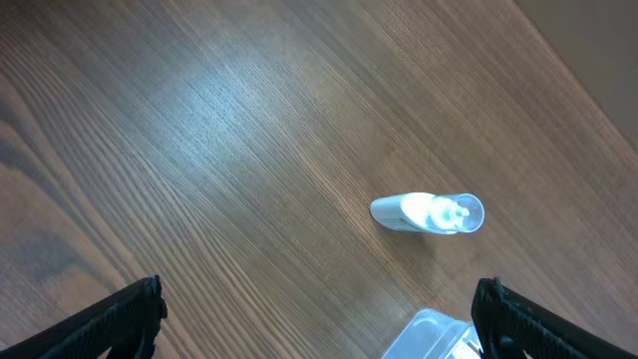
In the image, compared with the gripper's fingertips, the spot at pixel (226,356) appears lower.
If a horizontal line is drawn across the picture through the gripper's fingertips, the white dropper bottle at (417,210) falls above it.
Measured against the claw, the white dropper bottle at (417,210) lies right.
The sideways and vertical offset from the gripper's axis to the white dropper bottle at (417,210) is 85 mm to the right and 76 mm down.
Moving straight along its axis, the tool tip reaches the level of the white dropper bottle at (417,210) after 171 mm.
